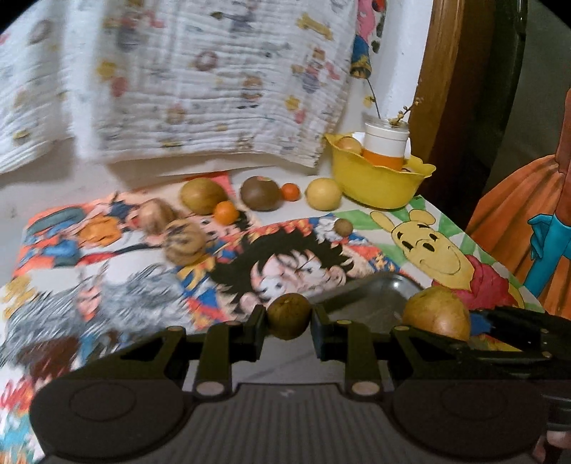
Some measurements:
**Can you estimate how far pixel (407, 66) is from pixel (311, 264)? Report lengths in cm. Digits only.**
52.9

**Which is nearer to the camera, would you say: pixel (205, 194) or pixel (407, 66)?**
pixel (205, 194)

**depth from camera for pixel (414, 68)
Report lengths in cm. Digits only.**
45.1

**Pixel (338, 112): more than 19 cm from the lens or not? Yes or no?**
Yes

**Report the depth value at pixel (311, 264). Report lengths in cm. Digits only.**
32.8

**Estimate how far pixel (459, 62) lies from pixel (197, 115) in the physical scene. Report lengths in cm. Digits only.**
54.0

**Guess how far pixel (197, 115) is from the lens. Report lengths in cm. Digits only.**
34.5

**need distance pixel (338, 112) to pixel (205, 194)
Report lengths in cm. Digits only.**
30.6

